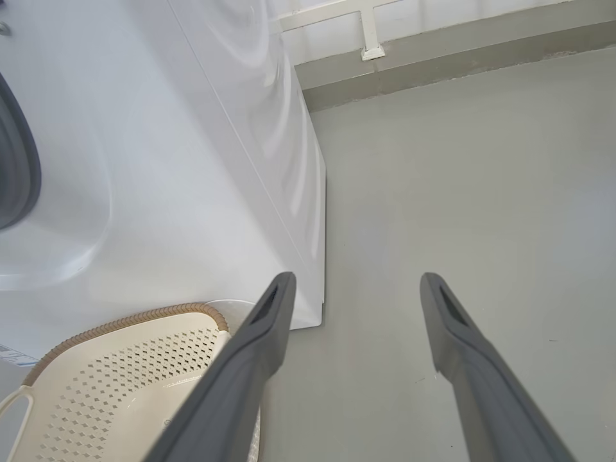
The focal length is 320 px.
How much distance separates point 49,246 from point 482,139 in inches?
31.67

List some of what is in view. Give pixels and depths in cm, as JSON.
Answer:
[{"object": "basket", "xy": [129, 378], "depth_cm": 50.4}]

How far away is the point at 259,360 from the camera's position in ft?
0.254

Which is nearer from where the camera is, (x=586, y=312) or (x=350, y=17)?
(x=586, y=312)

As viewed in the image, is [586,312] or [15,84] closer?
[15,84]

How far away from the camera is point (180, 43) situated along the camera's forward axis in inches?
9.73

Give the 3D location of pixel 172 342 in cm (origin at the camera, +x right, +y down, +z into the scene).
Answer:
(-19.6, 16.3, 47.1)

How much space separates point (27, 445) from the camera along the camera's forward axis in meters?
0.390

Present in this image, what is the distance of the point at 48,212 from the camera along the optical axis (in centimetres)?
35.1

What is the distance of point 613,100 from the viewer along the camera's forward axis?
26.23 inches

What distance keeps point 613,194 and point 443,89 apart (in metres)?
0.579

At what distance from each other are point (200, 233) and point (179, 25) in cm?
17.5

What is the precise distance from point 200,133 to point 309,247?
0.266 meters

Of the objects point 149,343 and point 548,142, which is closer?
point 149,343

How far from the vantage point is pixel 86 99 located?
246 mm

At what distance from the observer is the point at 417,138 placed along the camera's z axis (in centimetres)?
79.2

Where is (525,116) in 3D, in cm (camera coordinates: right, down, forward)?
(52.2, -27.9, 72.2)

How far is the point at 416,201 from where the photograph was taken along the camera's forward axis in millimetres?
637
